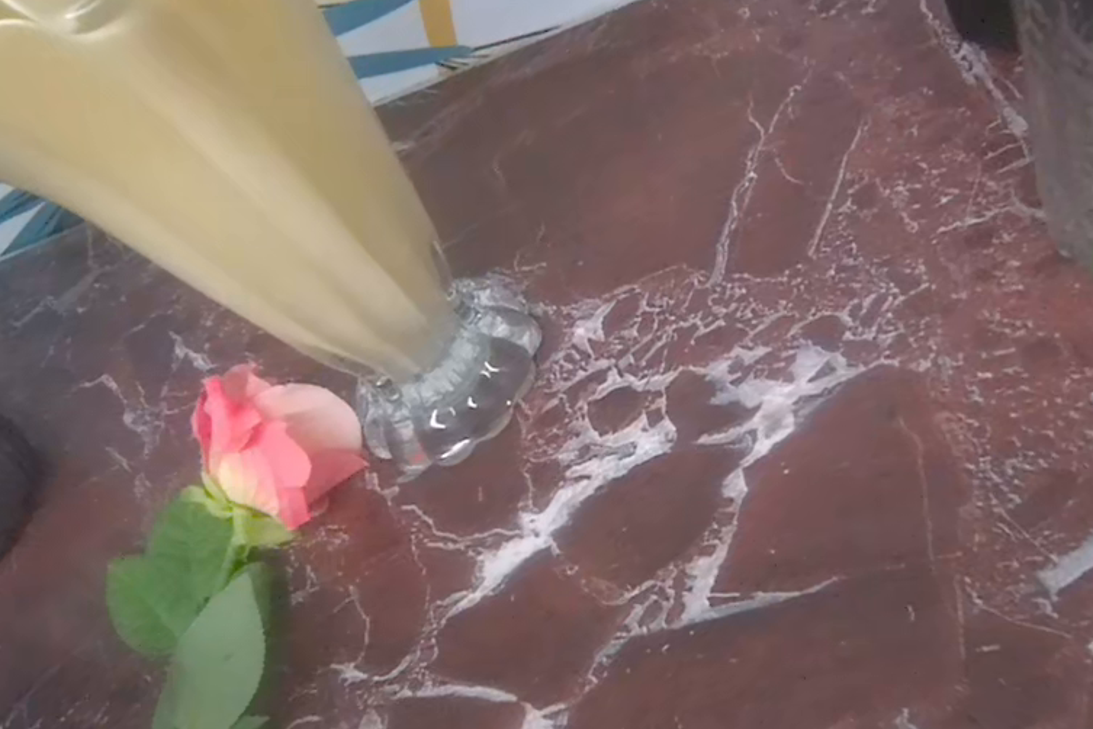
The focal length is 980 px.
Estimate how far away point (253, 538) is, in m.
0.431
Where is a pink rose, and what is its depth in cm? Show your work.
Position in the image: (275, 432)
Endpoints: (195, 421), (355, 474)
Span in pixels = √((355 - 195)² + (474 - 421)²) = 169 px
Real span ≈ 7.1 cm
Depth = focal length × real span / span in pixels = 980 × 7.1 / 169 = 41.2 cm
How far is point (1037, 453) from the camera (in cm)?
31.8
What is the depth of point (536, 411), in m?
0.419
